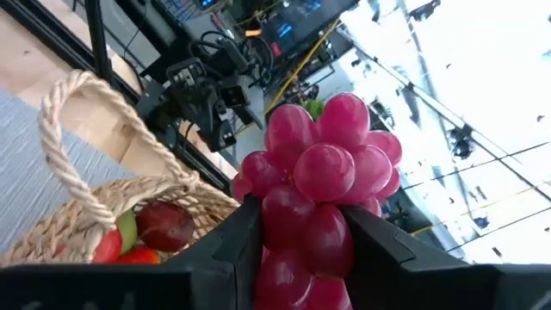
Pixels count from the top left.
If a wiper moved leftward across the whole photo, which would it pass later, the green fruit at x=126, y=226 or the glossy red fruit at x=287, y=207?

the green fruit

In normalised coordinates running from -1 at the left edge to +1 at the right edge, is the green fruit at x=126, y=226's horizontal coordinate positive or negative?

negative

